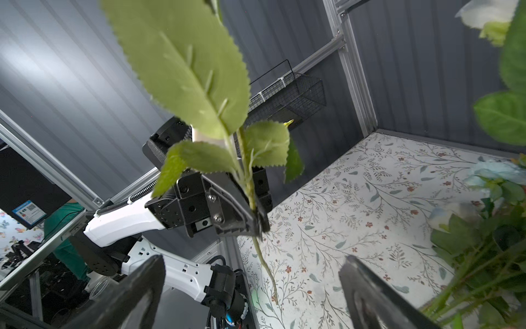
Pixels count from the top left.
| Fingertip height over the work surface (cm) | 41 |
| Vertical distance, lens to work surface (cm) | 48 |
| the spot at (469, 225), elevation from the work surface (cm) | 8 |
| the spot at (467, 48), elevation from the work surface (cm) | 24 |
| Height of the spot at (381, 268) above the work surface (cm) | 0 |
